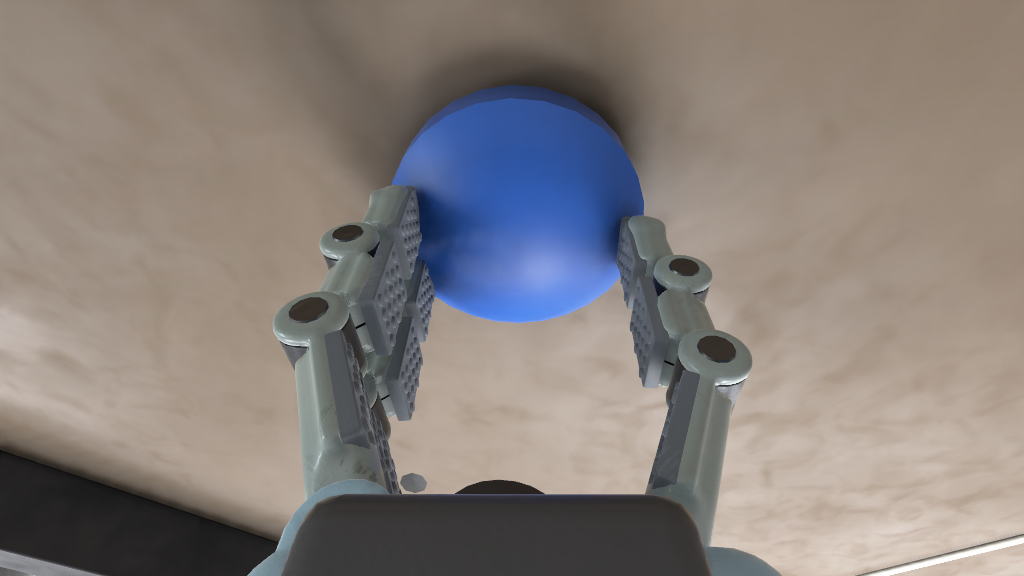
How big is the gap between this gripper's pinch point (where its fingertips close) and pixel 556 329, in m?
0.073

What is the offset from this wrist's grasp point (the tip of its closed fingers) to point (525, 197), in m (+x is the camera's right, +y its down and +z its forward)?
(0.001, -0.016, -0.014)

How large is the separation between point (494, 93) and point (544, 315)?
7.7 centimetres

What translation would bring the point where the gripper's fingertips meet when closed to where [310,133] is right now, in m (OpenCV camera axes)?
(-0.073, -0.043, 0.009)

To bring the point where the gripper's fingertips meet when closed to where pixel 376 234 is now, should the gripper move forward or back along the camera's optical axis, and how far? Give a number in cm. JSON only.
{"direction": "back", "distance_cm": 2.9}

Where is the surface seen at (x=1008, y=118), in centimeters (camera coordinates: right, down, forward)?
(16.1, -5.5, 14.5)

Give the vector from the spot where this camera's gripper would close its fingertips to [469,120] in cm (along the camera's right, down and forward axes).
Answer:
(-1.6, -3.9, -1.3)

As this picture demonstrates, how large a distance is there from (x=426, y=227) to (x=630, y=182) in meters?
0.067

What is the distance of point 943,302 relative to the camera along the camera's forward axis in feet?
0.632

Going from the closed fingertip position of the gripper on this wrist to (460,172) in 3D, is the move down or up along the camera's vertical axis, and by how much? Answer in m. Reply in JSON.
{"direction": "up", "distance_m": 0.023}

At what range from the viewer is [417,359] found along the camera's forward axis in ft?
0.438

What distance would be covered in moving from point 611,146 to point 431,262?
6.9cm

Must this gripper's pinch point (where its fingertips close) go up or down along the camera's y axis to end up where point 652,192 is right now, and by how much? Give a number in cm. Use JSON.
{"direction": "up", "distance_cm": 2.4}

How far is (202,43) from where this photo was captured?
13.8 cm

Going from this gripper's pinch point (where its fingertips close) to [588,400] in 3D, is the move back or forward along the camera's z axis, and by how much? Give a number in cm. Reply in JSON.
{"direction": "forward", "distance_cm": 9.6}

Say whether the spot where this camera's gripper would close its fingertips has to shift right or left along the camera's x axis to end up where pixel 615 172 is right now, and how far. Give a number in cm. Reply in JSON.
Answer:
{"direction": "right", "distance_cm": 2.9}

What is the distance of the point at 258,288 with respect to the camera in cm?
19.9

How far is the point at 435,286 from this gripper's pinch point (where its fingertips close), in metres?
0.036

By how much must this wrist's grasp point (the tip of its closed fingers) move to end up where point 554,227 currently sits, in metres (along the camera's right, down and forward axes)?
(0.010, -0.007, -0.009)

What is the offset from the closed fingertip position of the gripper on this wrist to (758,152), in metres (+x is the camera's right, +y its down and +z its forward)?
(0.082, -0.036, 0.009)
